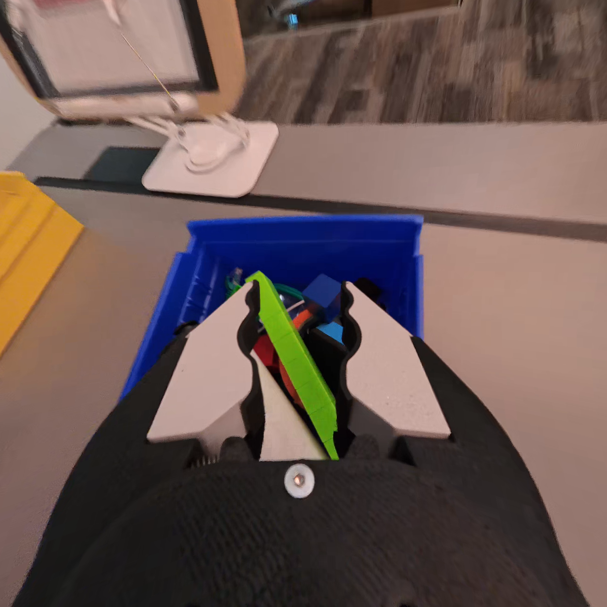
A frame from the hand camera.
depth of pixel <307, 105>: 166.3 centimetres.
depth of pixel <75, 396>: 31.5 centimetres.
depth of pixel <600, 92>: 120.0 centimetres.
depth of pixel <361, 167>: 36.8 centimetres.
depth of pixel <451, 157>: 34.1 centimetres.
